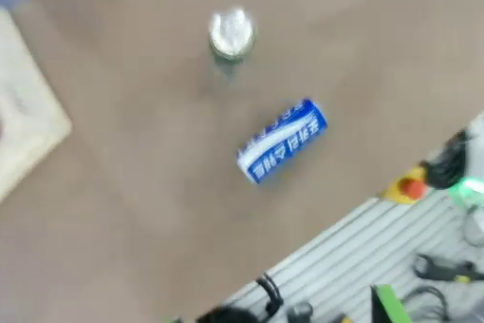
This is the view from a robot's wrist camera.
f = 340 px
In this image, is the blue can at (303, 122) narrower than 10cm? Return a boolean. true
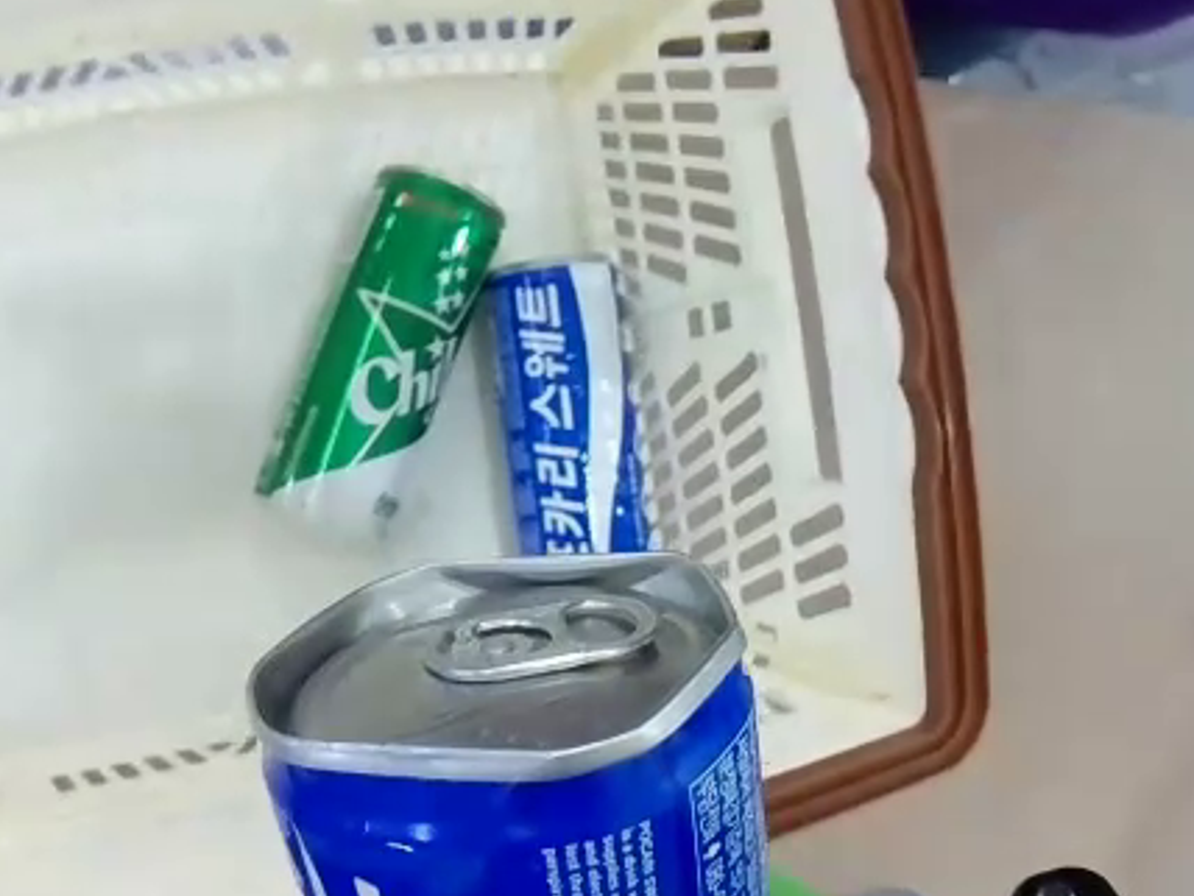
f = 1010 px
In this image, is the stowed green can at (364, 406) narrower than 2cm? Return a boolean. false
